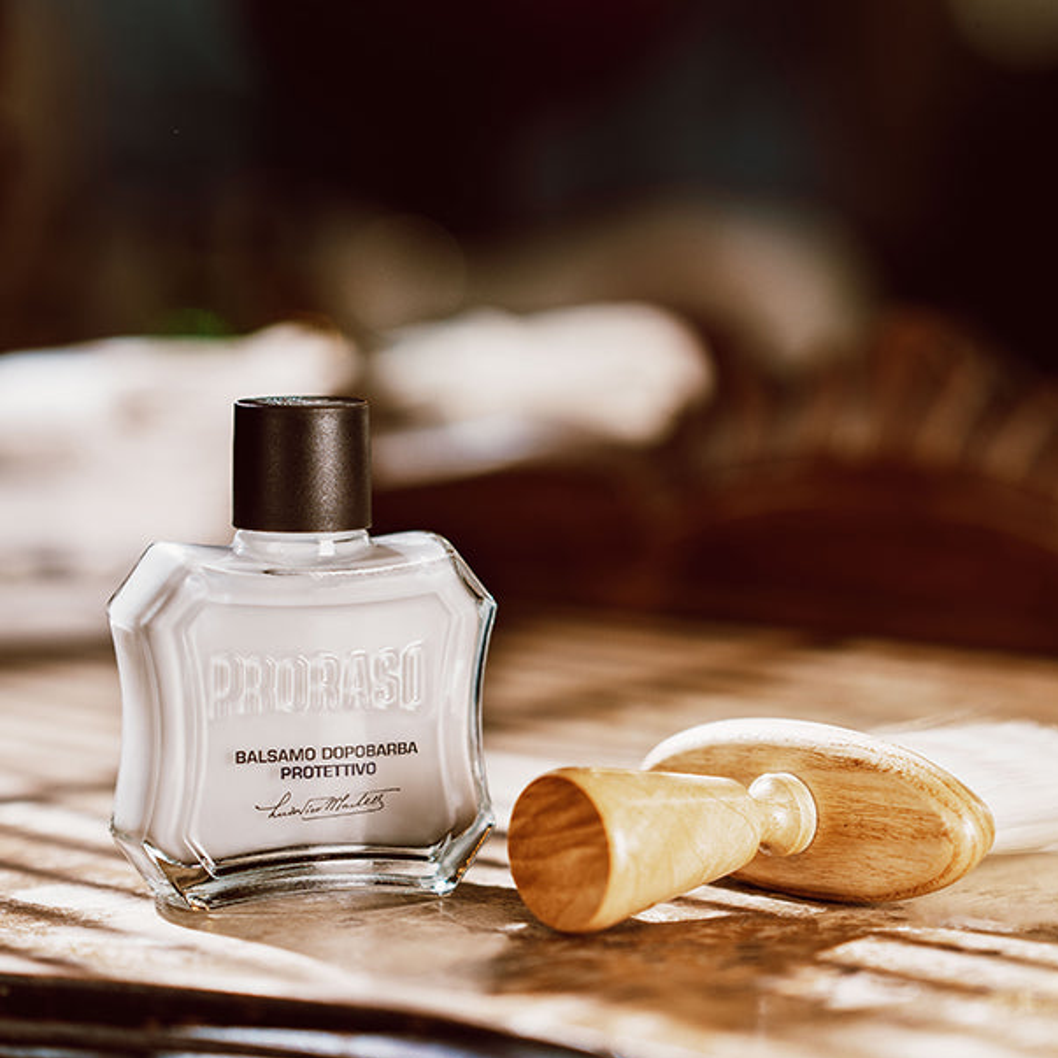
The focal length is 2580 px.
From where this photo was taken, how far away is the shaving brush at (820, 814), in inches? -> 20.6
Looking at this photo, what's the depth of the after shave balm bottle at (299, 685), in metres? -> 0.529
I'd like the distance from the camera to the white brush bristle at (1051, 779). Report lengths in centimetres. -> 56.6
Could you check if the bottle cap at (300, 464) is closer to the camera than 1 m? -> yes
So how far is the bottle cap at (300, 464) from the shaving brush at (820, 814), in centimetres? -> 12.6
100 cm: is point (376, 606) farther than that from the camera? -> no
